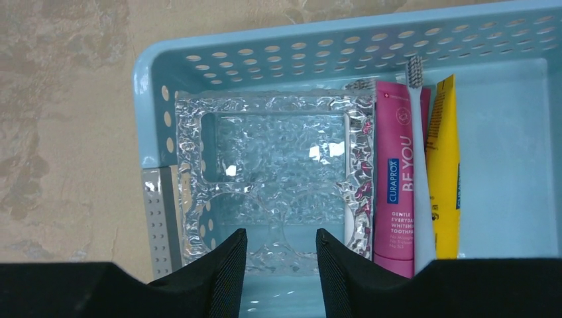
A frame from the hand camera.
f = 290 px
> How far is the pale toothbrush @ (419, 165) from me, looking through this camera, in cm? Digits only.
19.8
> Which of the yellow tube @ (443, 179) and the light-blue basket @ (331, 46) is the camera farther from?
yellow tube
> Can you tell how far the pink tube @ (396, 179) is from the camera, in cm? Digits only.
20.2
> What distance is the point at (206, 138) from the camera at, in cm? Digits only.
15.4
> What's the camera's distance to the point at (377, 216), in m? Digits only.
0.213
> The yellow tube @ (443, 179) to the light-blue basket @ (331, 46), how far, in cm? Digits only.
11.5
